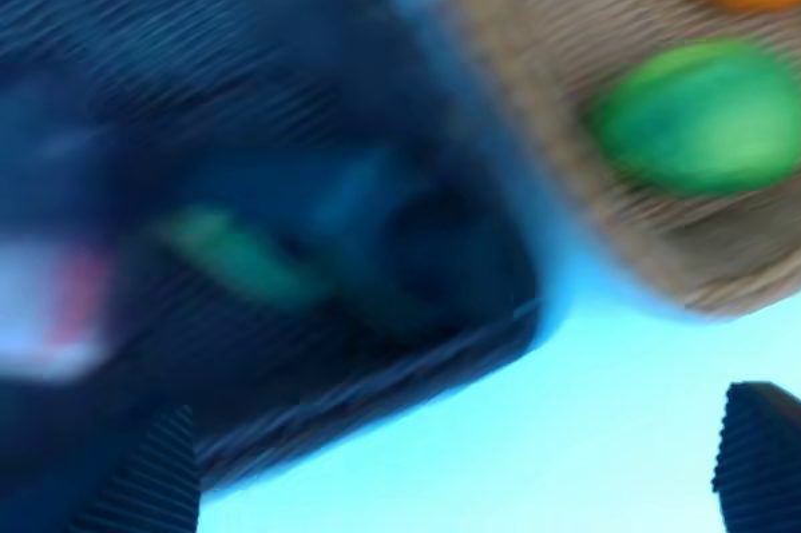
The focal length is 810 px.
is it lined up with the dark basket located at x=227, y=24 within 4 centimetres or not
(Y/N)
N
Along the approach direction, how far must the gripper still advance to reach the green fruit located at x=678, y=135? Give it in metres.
About 0.191 metres, forward only.
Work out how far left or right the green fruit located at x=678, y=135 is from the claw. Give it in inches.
3.5 inches to the right or so.
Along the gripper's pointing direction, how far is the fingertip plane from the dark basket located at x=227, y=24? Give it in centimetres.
24.4 centimetres ahead.
